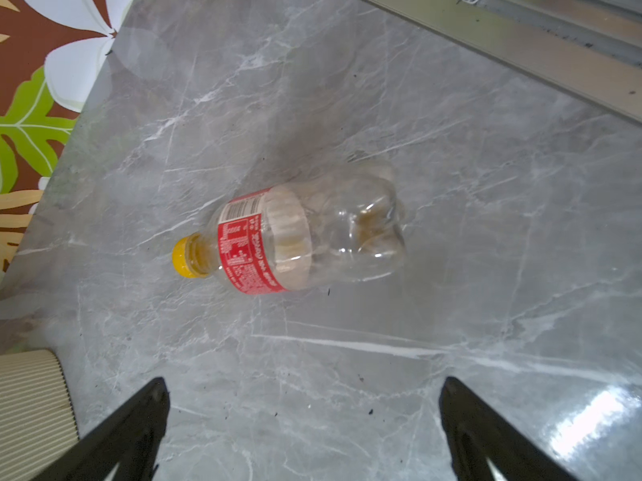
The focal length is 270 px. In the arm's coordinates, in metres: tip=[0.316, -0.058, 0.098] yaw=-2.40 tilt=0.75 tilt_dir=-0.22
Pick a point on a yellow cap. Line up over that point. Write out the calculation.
Yellow cap: at (182, 246)
Spot straight below the gripper: (367, 341)
Error right in the picture ≈ -0.117 m
Error up in the picture ≈ 0.057 m
Picture right, in the arm's axes = (cos(yaw), sin(yaw)) = (cos(-2.40), sin(-2.40)) = (-0.737, -0.675)
Picture up, in the arm's axes = (-sin(yaw), cos(yaw)) = (0.675, -0.737)
Move = error right · picture right + error up · picture up = -0.117 · (-0.737, -0.675) + 0.057 · (0.675, -0.737) = (0.125, 0.037) m
New position = tip + move = (0.316, -0.058) + (0.125, 0.037) = (0.441, -0.021) m
Length of the move = √(0.125² + 0.037²) = 0.130 m
Lined up before the move (within 0.02 m)? 0.130 ≥ 0.02, so no
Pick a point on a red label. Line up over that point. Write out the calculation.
Red label: at (241, 246)
Spot straight below the gripper: (367, 341)
Error right in the picture ≈ -0.052 m
Error up in the picture ≈ 0.053 m
Picture right, in the arm's axes = (cos(yaw), sin(yaw)) = (cos(-2.40), sin(-2.40)) = (-0.737, -0.675)
Picture up, in the arm's axes = (-sin(yaw), cos(yaw)) = (0.675, -0.737)
Move = error right · picture right + error up · picture up = -0.052 · (-0.737, -0.675) + 0.053 · (0.675, -0.737) = (0.074, -0.004) m
New position = tip + move = (0.316, -0.058) + (0.074, -0.004) = (0.390, -0.062) m
Length of the move = √(0.074² + (-0.004)²) = 0.074 m
Lined up before the move (within 0.02 m)? 0.074 ≥ 0.02, so no
